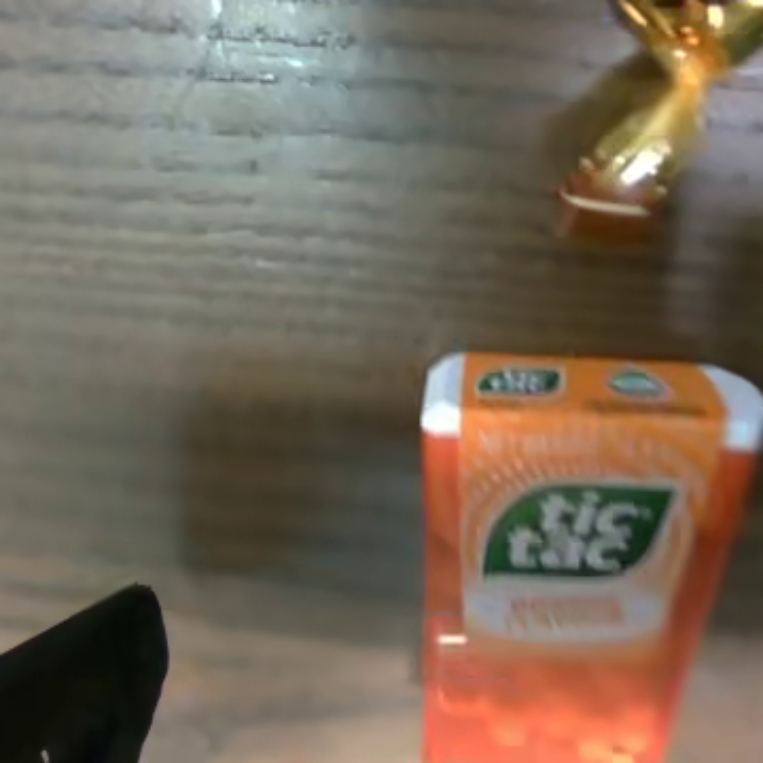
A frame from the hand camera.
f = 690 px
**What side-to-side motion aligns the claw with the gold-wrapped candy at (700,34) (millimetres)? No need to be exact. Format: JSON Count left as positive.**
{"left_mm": -24}

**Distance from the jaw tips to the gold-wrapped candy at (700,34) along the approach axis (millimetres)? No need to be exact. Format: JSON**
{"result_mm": 11}

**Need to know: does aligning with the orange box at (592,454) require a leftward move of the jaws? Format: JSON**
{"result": false}

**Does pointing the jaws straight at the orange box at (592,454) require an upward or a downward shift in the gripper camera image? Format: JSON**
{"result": "up"}

